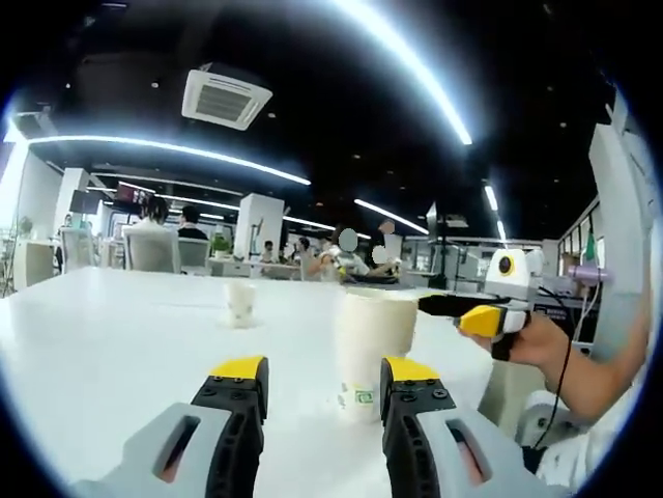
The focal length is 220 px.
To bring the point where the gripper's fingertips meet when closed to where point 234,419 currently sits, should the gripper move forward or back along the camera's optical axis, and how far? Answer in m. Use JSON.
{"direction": "back", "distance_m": 0.068}

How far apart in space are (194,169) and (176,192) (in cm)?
145.6

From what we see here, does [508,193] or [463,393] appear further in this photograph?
[508,193]

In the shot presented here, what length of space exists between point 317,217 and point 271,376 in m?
5.522

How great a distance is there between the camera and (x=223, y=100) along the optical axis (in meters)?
1.631

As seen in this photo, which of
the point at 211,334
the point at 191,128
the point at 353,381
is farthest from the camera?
the point at 191,128

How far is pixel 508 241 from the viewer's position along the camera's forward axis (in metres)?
4.657

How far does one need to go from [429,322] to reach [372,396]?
51.9 centimetres

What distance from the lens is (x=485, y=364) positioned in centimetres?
28.5

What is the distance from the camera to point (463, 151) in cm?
245.1

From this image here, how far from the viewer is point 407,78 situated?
1.472m

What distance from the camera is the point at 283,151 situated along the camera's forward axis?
3180 millimetres

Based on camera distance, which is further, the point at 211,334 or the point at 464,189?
the point at 464,189

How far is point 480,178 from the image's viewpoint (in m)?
3.010

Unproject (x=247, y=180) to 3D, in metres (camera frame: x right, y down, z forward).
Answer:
(-1.864, -1.790, 4.433)

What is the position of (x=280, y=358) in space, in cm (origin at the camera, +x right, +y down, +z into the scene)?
(-7.5, 14.6, 29.8)

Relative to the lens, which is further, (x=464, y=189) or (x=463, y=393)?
(x=464, y=189)

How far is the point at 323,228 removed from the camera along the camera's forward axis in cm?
562.5

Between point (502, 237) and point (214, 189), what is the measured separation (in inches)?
311.53

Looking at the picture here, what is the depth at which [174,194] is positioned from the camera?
4602mm

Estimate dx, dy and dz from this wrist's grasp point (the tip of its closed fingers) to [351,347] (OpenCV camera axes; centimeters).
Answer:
(1.9, 1.7, 3.8)

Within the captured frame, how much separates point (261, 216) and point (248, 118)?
323.0 centimetres

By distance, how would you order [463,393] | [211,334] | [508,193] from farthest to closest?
[508,193] > [211,334] > [463,393]

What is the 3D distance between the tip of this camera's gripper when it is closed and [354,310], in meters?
0.045

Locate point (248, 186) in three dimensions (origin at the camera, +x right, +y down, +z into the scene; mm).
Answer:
(-1963, -1760, 4772)

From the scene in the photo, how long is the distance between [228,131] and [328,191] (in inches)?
102.49

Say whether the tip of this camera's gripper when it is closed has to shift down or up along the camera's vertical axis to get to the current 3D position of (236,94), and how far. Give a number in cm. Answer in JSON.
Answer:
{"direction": "up", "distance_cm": 171.5}
